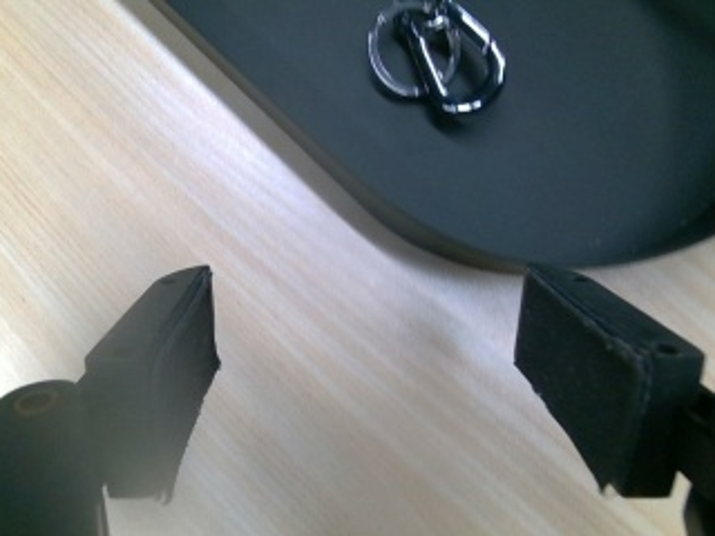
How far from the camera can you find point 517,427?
0.154 meters

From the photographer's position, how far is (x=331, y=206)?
6.34 inches

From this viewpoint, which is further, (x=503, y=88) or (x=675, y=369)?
(x=503, y=88)

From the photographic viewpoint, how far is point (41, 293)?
158 millimetres

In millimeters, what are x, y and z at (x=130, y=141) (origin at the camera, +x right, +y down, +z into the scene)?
(-79, -44, 165)

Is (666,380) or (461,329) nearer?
(666,380)

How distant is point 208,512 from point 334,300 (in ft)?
0.256

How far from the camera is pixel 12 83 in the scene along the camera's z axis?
16.8 cm

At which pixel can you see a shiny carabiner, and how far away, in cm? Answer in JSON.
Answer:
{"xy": [439, 54], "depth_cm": 16.4}

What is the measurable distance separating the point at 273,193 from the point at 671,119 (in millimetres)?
131

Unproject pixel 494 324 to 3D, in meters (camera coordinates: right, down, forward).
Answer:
(0.043, 0.018, 0.157)

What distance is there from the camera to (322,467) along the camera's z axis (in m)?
0.152

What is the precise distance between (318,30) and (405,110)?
4.2cm

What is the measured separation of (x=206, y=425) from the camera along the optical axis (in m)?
0.153

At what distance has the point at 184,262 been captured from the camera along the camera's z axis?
15.9cm

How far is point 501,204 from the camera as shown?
16.1 centimetres
